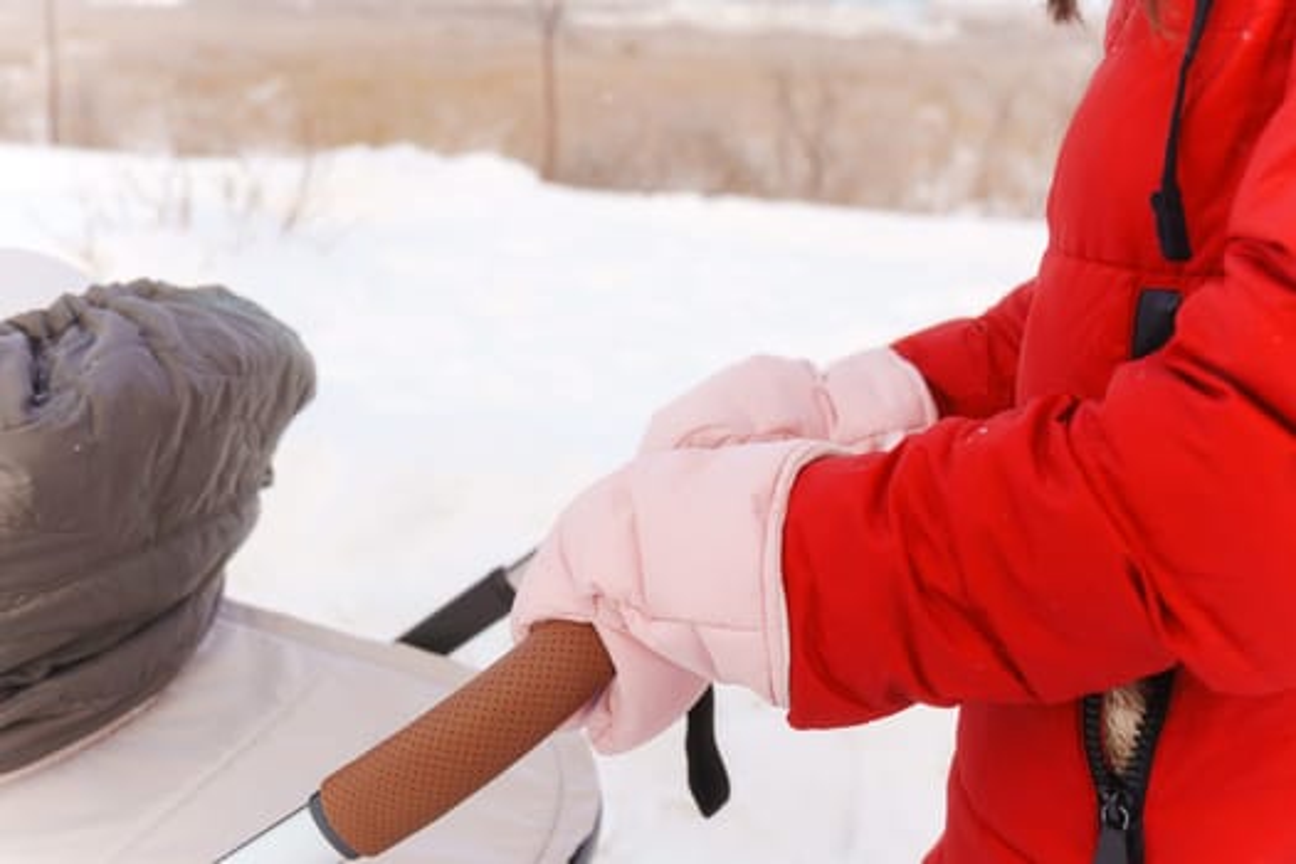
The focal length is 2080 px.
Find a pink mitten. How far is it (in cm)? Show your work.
Position in the image: (675, 581)
Edges: (588, 729), (756, 445)
Apparent span = √((756 - 588)² + (729 - 445)²) = 330 px
Real span ≈ 17.8 cm
Depth = focal length · real span / apparent span = 2080 · 17.8 / 330 = 112.2 cm
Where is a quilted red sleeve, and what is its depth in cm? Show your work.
Position in the image: (973, 356)
Edges: (931, 393), (1033, 290)
Apparent span = √((1033 - 931)² + (393 - 290)²) = 145 px
Real span ≈ 10.2 cm
Depth = focal length · real span / apparent span = 2080 · 10.2 / 145 = 146.3 cm
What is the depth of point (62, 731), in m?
1.42
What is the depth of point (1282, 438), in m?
1.04
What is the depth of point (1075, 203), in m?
1.21
